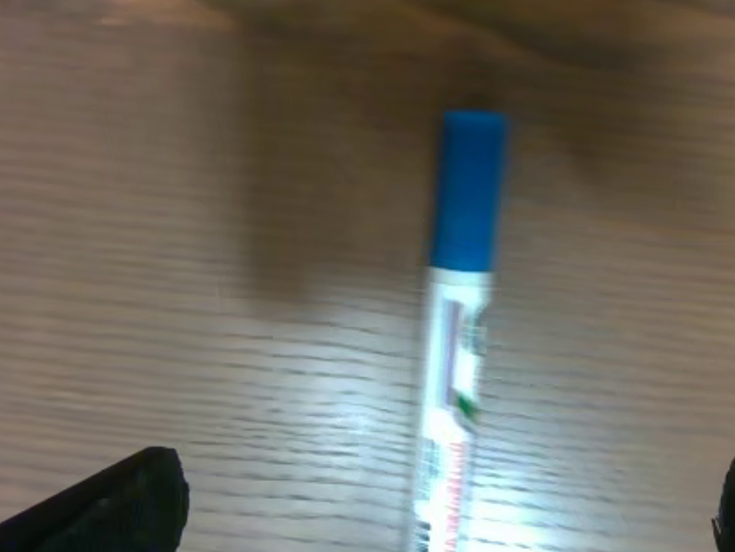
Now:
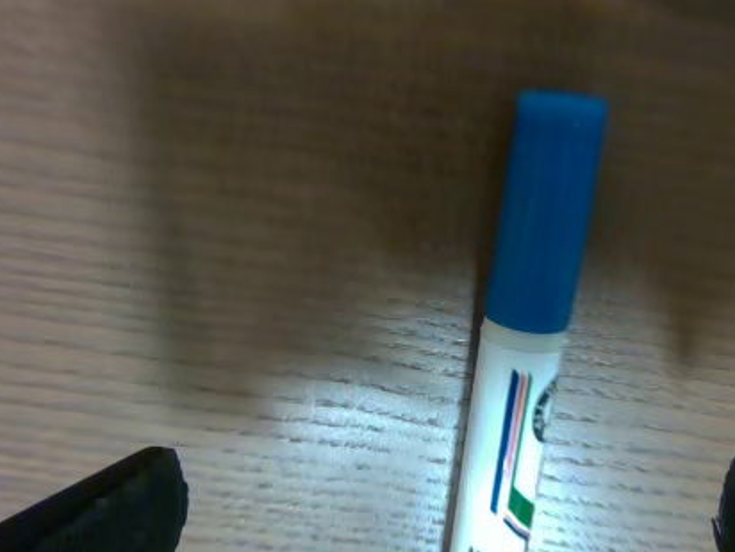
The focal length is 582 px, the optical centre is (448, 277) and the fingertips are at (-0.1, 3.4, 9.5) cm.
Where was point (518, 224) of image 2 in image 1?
[450, 197]
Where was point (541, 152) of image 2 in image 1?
[462, 149]
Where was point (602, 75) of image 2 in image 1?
[505, 101]
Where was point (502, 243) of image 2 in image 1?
[441, 212]
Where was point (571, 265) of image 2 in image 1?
[488, 224]
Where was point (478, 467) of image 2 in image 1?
[432, 376]
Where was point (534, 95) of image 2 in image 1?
[456, 113]
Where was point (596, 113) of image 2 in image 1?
[498, 124]
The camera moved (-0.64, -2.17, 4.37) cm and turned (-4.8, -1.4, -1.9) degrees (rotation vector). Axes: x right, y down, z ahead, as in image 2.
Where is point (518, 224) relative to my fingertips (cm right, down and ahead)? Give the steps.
Match in image 1: (450, 197)
Lens distortion: small
Corrected for the turn = (450, 197) rotated by (4.8, 1.4, 1.9) degrees = (468, 147)
Shift in y = 147 - 224 = -77 px
Pixels from centre = 147 - 277 = -130 px
Depth = (focal length · move down - pixels from centre · move ahead) / shift = (582 · (-2.17) - (-130) · 4.37) / (-77) = (-1262.94 - (-568.1)) / (-77) = -694.84 / (-77) = 9.0 cm
Right of the camera = (x - centre x) · depth / focal length = (518 - 448) · 9.0 / 582 = 1.1 cm
Down from the camera = (y - centre y) · depth / focal length = (224 - 277) · 9.0 / 582 = -0.8 cm
Offset = (right, down, depth) - fingertips = (1.1, -0.8, 9.0) - (-0.1, 3.4, 9.5) = (1.2, -4.2, -0.5) cm
Would closing now pinch that exact spot? no
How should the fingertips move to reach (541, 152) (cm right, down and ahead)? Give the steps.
Match in image 1: (462, 149)
Lens distortion: small
Corrected for the turn = (462, 149) rotated by (4.8, 1.4, 1.9) degrees = (482, 97)
Shift in x = 482 - 541 = -59 px
Pixels from centre = 482 - 448 = 34 px
Depth = (focal length · move right - pixels from centre · move ahead) / shift = (582 · (-0.64) - 34 · 4.37) / (-59) = (-372.48 - 148.58) / (-59) = -521.06 / (-59) = 8.8 cm
Right of the camera = (x - centre x) · depth / focal length = (541 - 448) · 8.8 / 582 = 1.4 cm
Down from the camera = (y - centre y) · depth / focal length = (152 - 277) · 8.8 / 582 = -1.9 cm
Offset = (right, down, depth) - fingertips = (1.4, -1.9, 8.8) - (-0.1, 3.4, 9.5) = (1.5, -5.3, -0.7) cm
Would closing now pinch that exact spot? no
